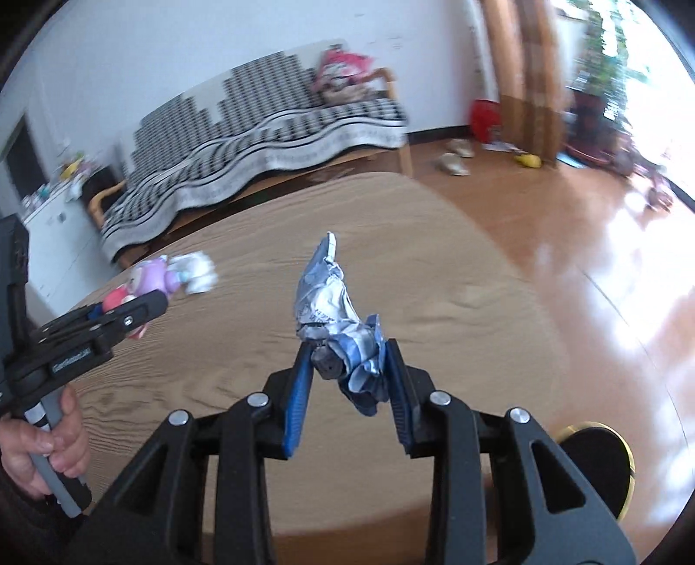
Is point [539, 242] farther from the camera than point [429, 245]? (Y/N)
Y
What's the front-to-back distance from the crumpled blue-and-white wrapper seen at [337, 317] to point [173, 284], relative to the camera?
I'd say 3.2 centimeters.
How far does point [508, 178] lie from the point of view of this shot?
124.9 centimeters or so.
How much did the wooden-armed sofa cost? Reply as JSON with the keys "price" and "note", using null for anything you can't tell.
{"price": null, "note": "The sofa's price can't be told from the photo."}
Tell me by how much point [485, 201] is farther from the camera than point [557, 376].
Point [485, 201] is farther by 95.7 centimeters.
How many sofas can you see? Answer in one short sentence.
I can see one sofa.
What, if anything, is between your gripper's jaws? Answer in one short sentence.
A crumpled, shiny wrapper is held between my gripper's jaws.
